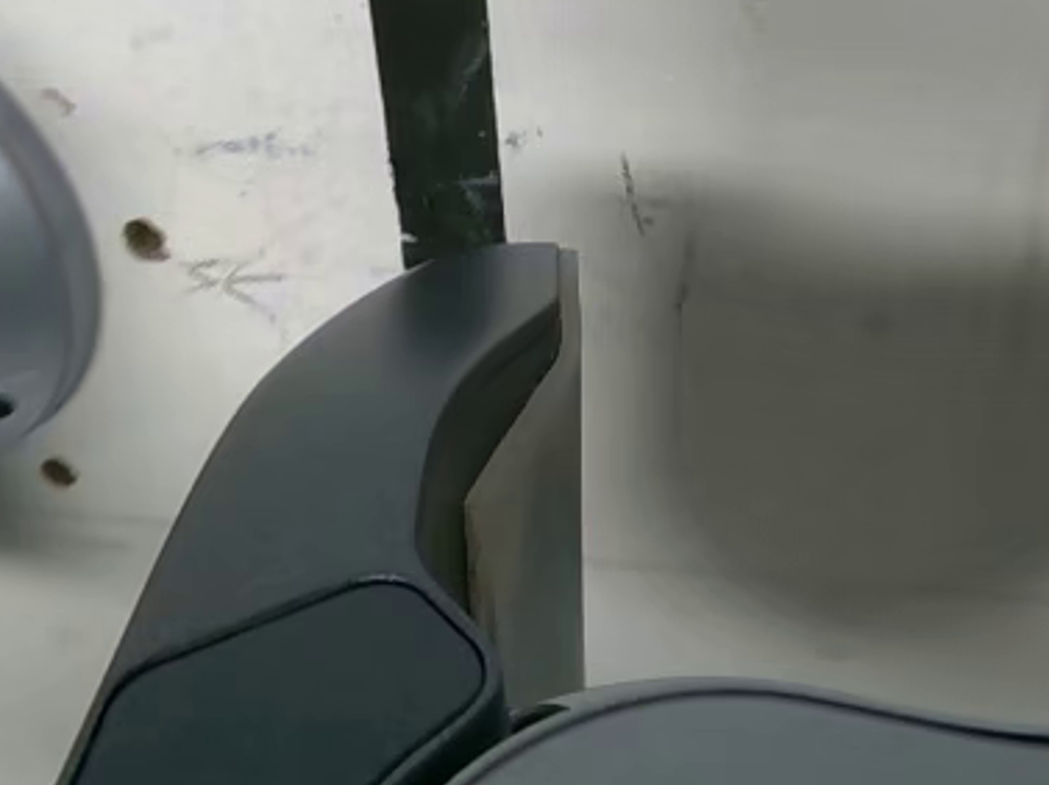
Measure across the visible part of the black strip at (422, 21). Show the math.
True span ≈ 1.9 cm
Edges: (372, 26), (486, 16)
Span in the image = √((486 - 372)² + (26 - 16)²) = 114 px
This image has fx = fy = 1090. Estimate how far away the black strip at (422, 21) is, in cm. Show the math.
Distance from the camera = focal length · true span / span in the image = 1090 · 1.9 / 114 = 18.2 cm
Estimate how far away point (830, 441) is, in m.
0.202
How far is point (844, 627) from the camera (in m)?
0.227
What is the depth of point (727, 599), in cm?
22.8
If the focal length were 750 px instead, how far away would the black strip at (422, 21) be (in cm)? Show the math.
Distance from the camera = focal length · true span / span in the image = 750 · 1.9 / 114 = 12.5 cm
